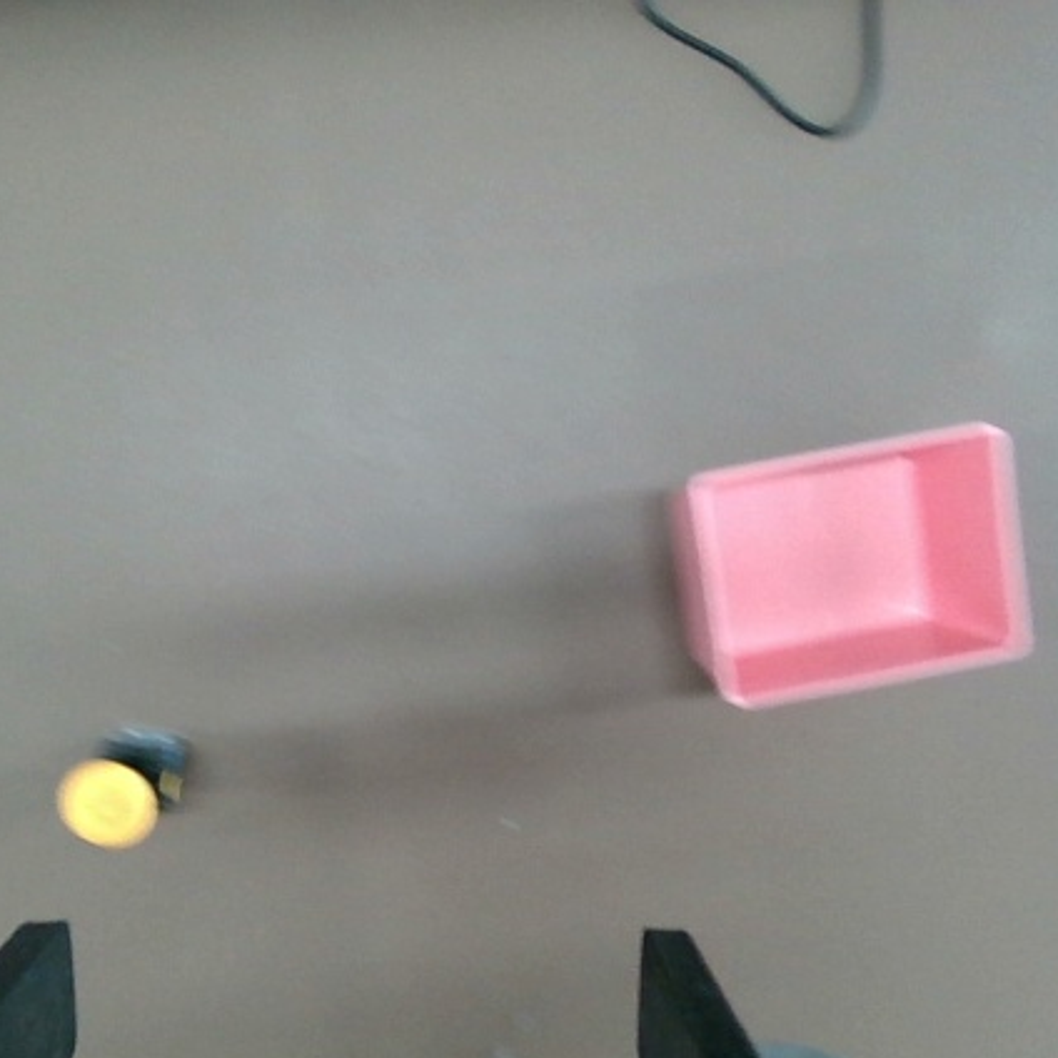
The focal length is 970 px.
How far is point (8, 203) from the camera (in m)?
0.49
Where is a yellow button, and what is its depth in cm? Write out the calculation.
Location: (106, 799)
Edge pixels: (58, 804), (155, 804)
Size in pixels = 155 − 58 = 97 px
Actual size ≈ 4.4 cm
Depth = focal length × actual size ÷ size in pixels = 970 × 4.4 ÷ 97 = 44.0 cm
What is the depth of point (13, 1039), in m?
0.13
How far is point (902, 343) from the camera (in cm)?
50.6
